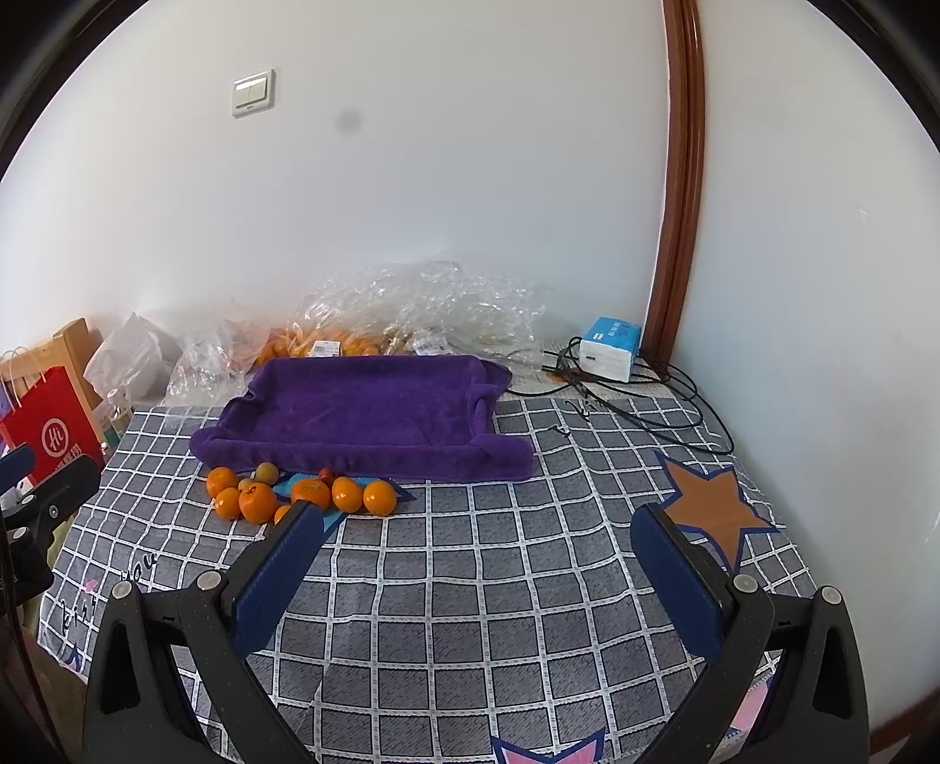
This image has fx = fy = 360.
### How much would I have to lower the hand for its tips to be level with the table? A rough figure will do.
roughly 18 cm

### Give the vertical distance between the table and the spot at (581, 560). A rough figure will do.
roughly 0 cm

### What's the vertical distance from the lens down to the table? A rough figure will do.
roughly 28 cm

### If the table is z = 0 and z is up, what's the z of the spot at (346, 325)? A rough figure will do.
roughly 5 cm

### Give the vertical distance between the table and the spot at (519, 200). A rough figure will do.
roughly 26 cm

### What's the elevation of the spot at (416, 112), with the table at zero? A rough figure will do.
roughly 42 cm

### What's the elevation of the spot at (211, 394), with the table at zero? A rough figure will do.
roughly 2 cm

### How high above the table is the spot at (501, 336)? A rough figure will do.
roughly 3 cm

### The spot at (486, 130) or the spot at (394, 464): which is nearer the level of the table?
the spot at (394, 464)

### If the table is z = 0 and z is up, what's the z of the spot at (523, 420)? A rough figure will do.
roughly 0 cm

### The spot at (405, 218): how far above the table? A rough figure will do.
roughly 22 cm

